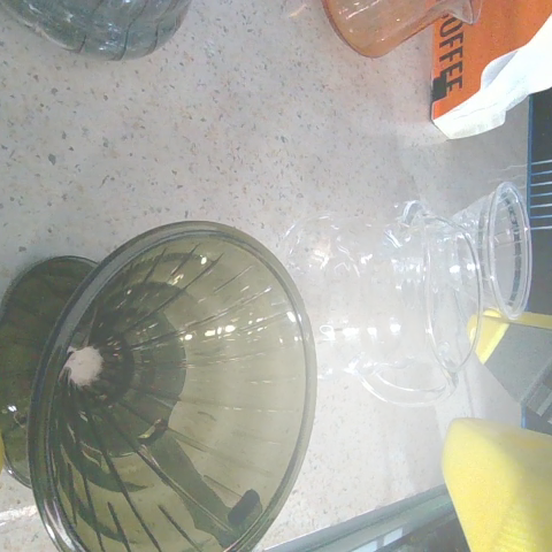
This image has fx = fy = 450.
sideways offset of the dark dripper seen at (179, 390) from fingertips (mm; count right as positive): -17
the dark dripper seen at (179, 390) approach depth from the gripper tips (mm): 75
